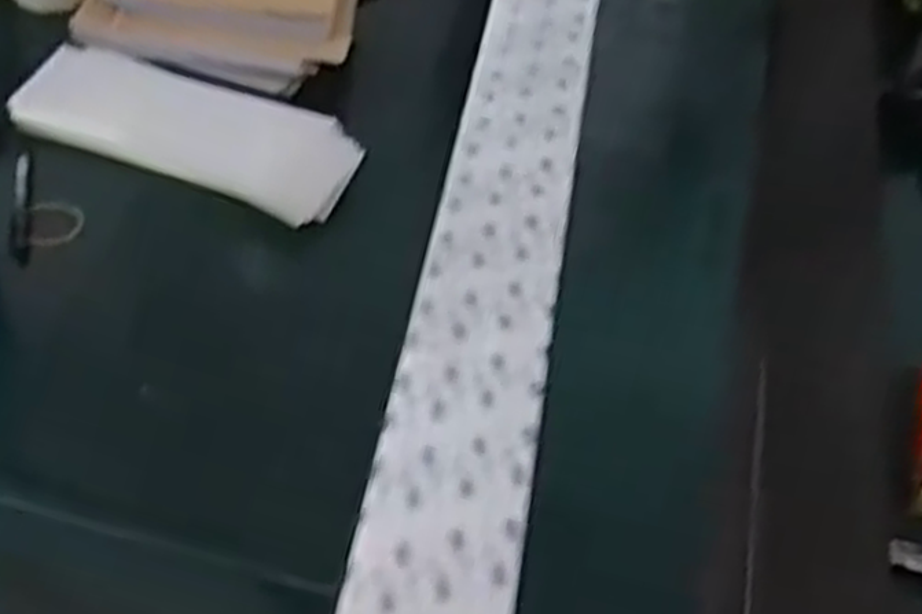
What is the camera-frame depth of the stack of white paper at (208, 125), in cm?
93.4
